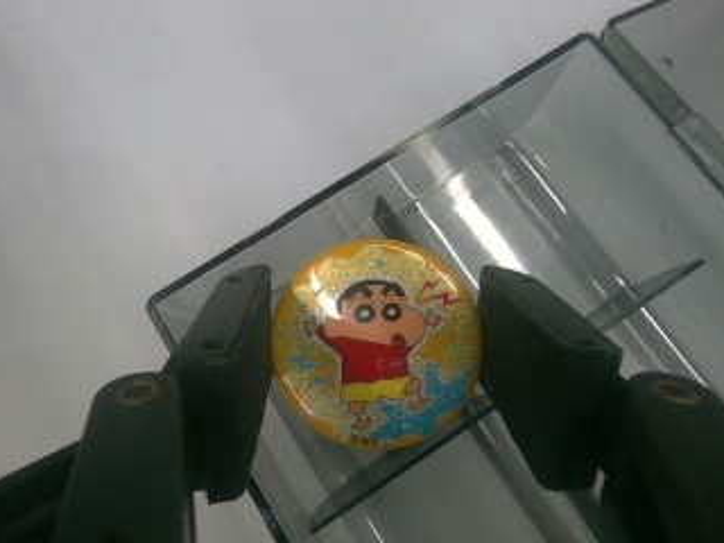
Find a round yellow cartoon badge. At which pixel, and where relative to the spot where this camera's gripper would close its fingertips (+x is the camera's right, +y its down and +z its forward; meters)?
(374, 342), offset (0.002, 0.006, -0.028)

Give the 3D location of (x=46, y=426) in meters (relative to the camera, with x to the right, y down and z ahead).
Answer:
(-0.094, 0.046, 0.138)

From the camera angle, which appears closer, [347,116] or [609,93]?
[609,93]

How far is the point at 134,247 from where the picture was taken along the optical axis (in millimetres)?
152

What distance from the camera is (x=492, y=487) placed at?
13.8cm

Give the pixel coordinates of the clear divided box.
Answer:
(569,193)

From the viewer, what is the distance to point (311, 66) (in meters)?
0.17

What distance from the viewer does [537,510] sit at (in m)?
0.14

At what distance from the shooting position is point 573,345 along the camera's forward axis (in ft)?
0.22

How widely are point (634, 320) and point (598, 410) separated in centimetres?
9.5

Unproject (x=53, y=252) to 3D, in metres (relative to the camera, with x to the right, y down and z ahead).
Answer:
(-0.099, -0.006, 0.150)

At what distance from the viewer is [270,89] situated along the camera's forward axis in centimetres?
16.6

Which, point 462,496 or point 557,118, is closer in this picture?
point 462,496

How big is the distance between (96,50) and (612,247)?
0.18 m

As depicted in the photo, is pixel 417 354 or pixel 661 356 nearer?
pixel 417 354

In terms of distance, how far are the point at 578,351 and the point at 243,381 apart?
4.6 centimetres

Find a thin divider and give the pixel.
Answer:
(455, 428)

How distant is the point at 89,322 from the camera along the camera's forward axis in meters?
0.15

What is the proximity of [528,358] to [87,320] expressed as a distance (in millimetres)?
130

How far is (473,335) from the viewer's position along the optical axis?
0.09 meters
